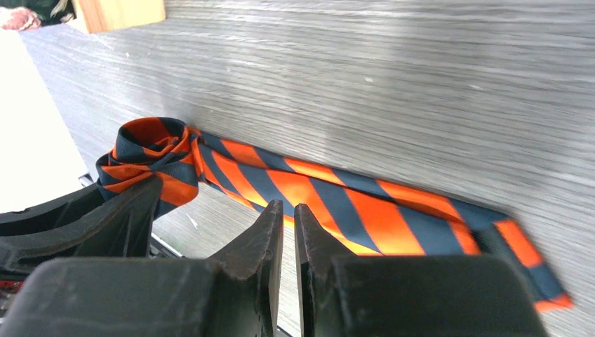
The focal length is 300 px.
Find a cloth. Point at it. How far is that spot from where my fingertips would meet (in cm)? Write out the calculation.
Where the fingertips would meet: pixel (287, 209), depth ≈ 14.9 cm
Cloth: pixel (387, 217), depth ≈ 15.8 cm
Ahead = object depth - fingertip depth = 15.8 - 14.9 = 0.9 cm
Right of the fingertips ≈ 5.2 cm
Down from the fingertips ≈ 0.6 cm
Straight-line distance = √(ahead² + right² + down²) = √(0.9² + 5.2² + 0.6²) = 5.3 cm
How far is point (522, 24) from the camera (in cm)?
9.8
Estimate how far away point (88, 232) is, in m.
0.178
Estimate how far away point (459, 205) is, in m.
0.140
